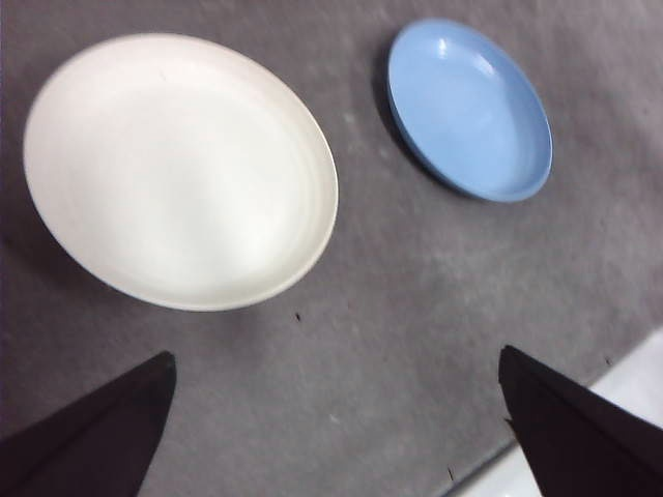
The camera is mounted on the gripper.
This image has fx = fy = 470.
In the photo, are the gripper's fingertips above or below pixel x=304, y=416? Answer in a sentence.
The gripper's fingertips appear above pixel x=304, y=416 in the photo.
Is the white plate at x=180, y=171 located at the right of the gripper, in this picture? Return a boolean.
false
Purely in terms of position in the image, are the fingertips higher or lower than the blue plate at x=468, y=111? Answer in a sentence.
In the image, the fingertips appear lower than the blue plate at x=468, y=111.
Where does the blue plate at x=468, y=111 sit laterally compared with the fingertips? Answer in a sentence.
It comes to 13.5 cm right.
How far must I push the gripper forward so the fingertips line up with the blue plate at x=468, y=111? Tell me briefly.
41.2 cm ahead.
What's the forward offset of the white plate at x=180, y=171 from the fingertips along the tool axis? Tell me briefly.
Roughly 22.7 cm ahead of the tips.
